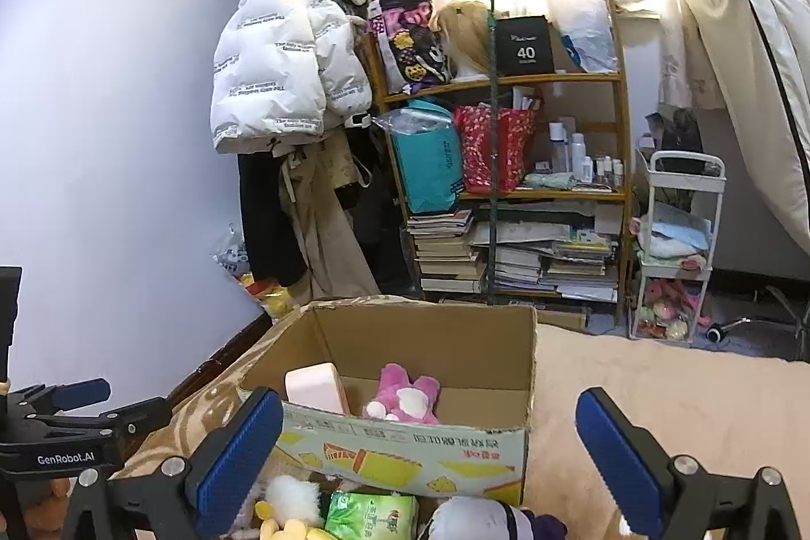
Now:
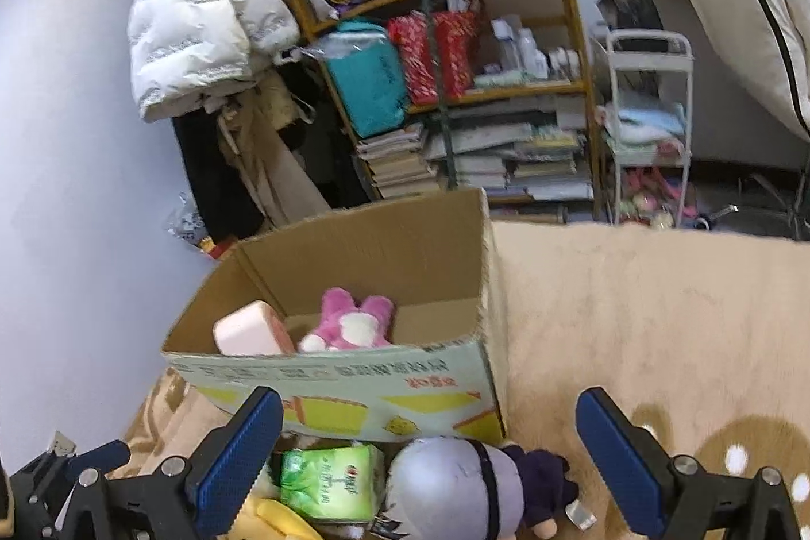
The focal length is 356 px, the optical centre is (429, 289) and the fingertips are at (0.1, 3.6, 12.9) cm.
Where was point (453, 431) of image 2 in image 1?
[483, 493]
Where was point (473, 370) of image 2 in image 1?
[515, 450]
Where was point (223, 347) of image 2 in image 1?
[292, 396]
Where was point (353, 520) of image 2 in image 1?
out of view
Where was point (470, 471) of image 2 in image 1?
[499, 522]
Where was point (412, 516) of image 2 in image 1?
out of view
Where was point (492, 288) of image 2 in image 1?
[533, 393]
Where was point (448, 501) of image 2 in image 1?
out of view
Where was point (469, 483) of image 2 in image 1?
[497, 530]
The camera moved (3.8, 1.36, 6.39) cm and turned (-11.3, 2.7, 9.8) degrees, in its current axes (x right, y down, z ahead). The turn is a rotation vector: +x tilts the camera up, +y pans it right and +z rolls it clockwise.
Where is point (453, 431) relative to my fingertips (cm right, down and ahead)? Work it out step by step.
In image 1: (483, 493)
Lens distortion: too large to triangulate
Estimated depth ≈ 21.1 cm
Right of the camera ≈ 1.5 cm
Down from the camera ≈ 9.0 cm
Offset = (right, down, depth) − fingertips = (1.5, 9.0, 21.1) − (0.1, 3.6, 12.9) = (1.4, 5.4, 8.2) cm
Between the fingers? no
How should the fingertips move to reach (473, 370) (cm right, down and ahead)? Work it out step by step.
In image 1: (515, 450)
Lens distortion: too large to triangulate
Estimated depth ≈ 16.1 cm
Right of the camera = (x − centre x) × depth / focal length = (473 − 429) × 16.1 / 356 = 2.0 cm
Down from the camera = (y − centre y) × depth / focal length = (370 − 289) × 16.1 / 356 = 3.7 cm
Offset = (right, down, depth) − fingertips = (2.0, 3.7, 16.1) − (0.1, 3.6, 12.9) = (1.9, 0.1, 3.2) cm
Between the fingers? no
